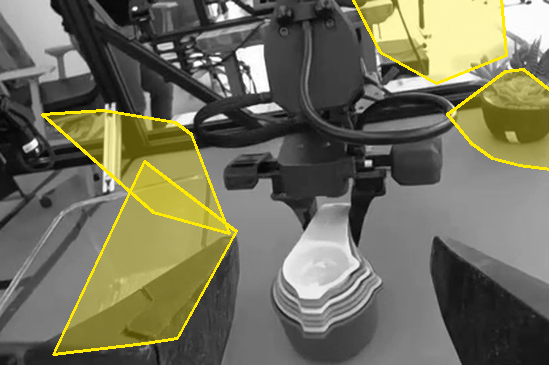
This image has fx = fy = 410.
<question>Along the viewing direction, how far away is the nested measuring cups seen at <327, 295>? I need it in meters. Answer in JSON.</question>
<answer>{"estimate_m": 0.296}</answer>
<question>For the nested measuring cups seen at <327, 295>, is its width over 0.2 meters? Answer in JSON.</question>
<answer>{"estimate": false}</answer>
